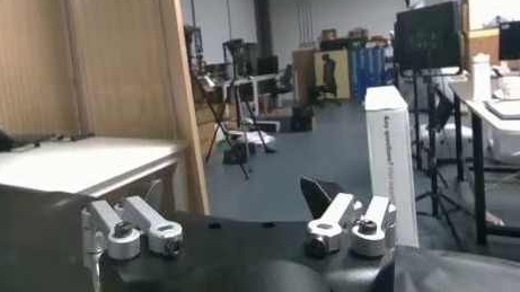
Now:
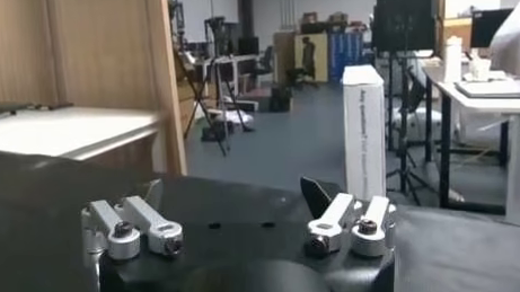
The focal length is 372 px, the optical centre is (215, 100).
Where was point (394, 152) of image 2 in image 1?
[423, 172]
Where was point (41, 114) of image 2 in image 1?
[63, 145]
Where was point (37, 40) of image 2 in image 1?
[60, 71]
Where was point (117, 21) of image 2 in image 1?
[136, 51]
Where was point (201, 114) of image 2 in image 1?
[222, 136]
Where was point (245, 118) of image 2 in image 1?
[267, 139]
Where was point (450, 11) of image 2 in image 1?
[475, 23]
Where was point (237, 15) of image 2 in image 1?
[255, 35]
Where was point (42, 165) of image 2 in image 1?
[63, 203]
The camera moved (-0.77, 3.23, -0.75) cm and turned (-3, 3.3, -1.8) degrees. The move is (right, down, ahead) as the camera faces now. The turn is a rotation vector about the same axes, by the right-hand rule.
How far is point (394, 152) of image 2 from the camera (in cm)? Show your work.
Match in image 1: (423, 172)
Lens distortion: small
With the camera's turn undone = (423, 172) rotated by (3, -3.3, 1.8) degrees = (392, 156)
Parallax in y = 156 − 152 = 4 px, too small to triangulate
Estimated depth ≈ 315.4 cm
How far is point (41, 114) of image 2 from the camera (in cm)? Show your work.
Match in image 1: (63, 145)
Lens distortion: small
With the camera's turn undone = (63, 145) rotated by (3, -3.3, 1.8) degrees = (37, 121)
Parallax in y = 121 − 114 = 7 px, too small to triangulate
Estimated depth ≈ 152.6 cm
